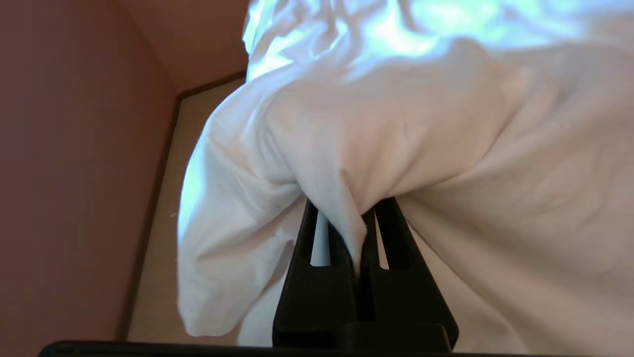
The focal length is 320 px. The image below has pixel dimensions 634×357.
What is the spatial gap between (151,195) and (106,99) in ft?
1.456

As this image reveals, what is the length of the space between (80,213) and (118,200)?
207 millimetres

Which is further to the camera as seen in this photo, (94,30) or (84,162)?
(94,30)

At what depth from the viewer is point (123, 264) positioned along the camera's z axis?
3.536ft

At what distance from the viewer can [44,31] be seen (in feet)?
3.695

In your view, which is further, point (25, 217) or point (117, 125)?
point (117, 125)

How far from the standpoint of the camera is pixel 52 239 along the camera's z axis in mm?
852

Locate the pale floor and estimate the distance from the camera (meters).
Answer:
(158, 277), 1.124 meters

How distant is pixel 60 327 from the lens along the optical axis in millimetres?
781

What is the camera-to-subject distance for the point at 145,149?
1.507 meters

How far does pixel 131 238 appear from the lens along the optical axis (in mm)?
1168

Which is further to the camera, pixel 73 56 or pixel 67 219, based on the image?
pixel 73 56

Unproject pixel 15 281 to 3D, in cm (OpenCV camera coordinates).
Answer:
(-70.1, 22.0, 71.9)

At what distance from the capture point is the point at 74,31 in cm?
129.5

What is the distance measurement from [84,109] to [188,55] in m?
1.002

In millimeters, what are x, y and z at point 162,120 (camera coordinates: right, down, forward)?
(-910, -369, 1817)

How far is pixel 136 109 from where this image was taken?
5.146ft

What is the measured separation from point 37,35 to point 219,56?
42.53 inches
